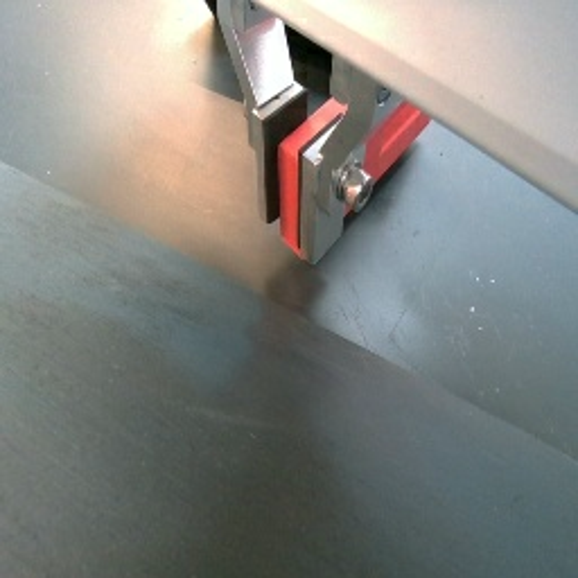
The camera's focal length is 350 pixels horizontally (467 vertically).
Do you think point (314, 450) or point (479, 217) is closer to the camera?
point (314, 450)

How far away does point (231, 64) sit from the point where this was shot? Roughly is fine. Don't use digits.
twenty-two centimetres

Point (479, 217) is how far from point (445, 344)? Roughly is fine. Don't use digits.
six centimetres

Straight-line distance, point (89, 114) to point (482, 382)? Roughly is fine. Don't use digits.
twenty-three centimetres

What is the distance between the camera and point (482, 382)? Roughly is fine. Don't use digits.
fourteen centimetres

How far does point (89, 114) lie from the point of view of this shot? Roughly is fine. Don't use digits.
twenty centimetres

